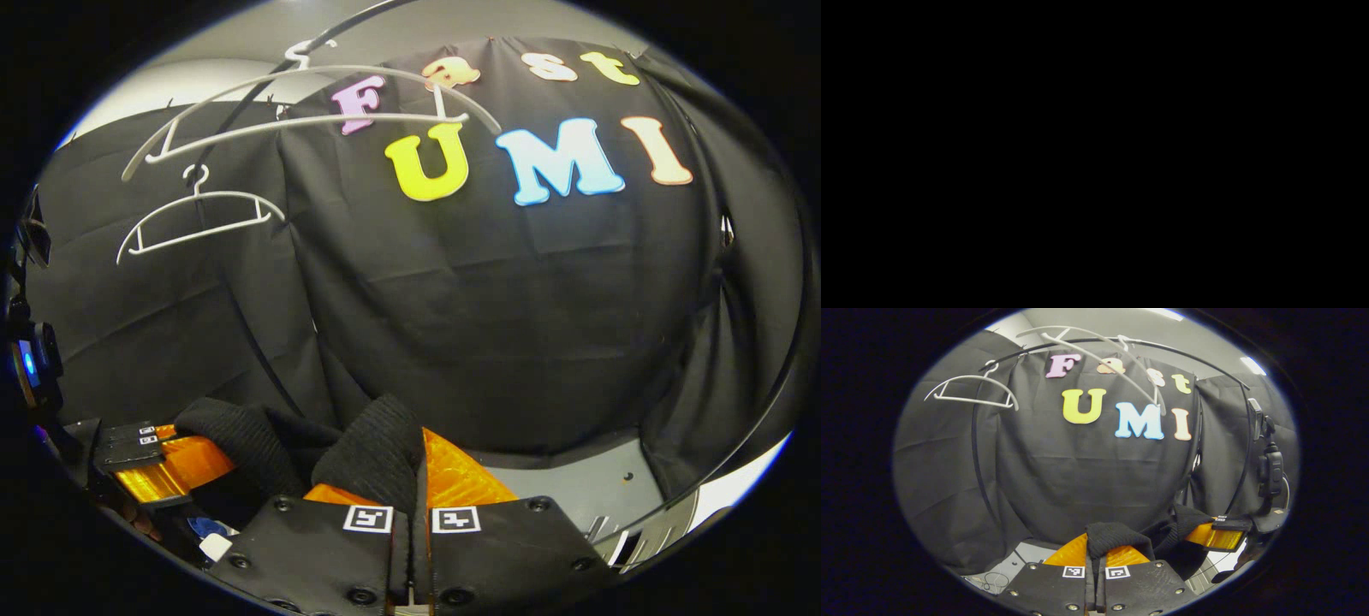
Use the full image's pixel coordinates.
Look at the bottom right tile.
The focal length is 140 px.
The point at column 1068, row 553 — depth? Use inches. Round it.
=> Around 4 inches.
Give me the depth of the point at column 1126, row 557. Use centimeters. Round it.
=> Around 9 centimeters.
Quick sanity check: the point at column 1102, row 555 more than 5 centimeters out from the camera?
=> Yes.
